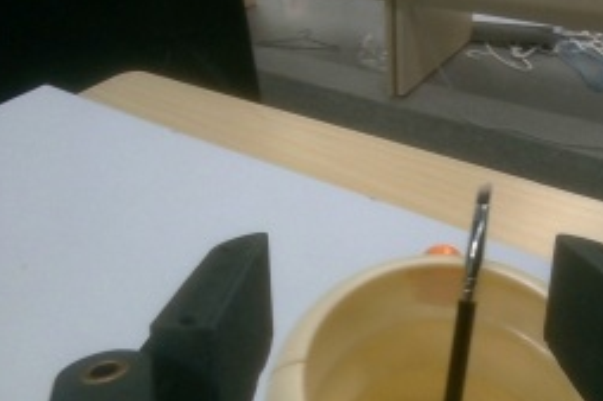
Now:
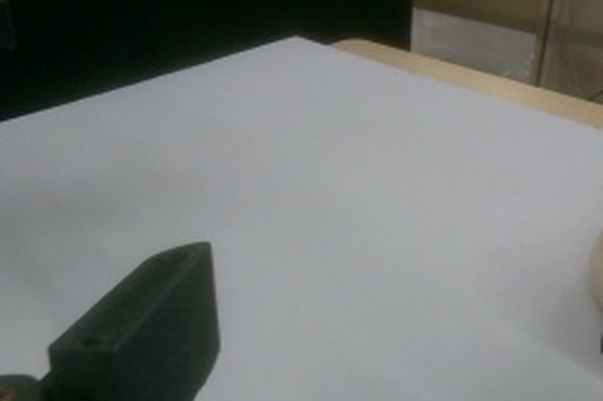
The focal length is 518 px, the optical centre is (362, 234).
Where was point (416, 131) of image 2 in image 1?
[160, 234]
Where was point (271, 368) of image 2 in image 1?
out of view
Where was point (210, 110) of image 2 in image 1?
out of view
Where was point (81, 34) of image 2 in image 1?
out of view
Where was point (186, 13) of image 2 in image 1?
out of view
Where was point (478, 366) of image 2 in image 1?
out of view
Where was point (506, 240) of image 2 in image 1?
out of view
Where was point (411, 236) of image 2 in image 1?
out of view
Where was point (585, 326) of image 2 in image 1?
out of view
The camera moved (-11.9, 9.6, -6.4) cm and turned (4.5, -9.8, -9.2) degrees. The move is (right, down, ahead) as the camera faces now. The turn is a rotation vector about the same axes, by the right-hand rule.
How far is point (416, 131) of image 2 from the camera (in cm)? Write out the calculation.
Same point in image 1: (160, 234)
Lens distortion: small
With the camera's turn undone = (160, 234) rotated by (-4.5, 9.8, 9.2) degrees = (255, 250)
Disparity in x = 255 - 416 = -161 px
Pixels from centre = 255 - 362 = -107 px
Depth = (focal length * move right - pixels from centre * move ahead) / disparity = (518 * (-11.9) - (-107) * (-6.4)) / (-161) = (-6164.2 - 684.8) / (-161) = -6849 / (-161) = 42.5 cm
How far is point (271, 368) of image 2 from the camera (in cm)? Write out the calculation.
Same point in image 1: out of view, so can't triangulate
Depth by eye ≈ 23.9 cm
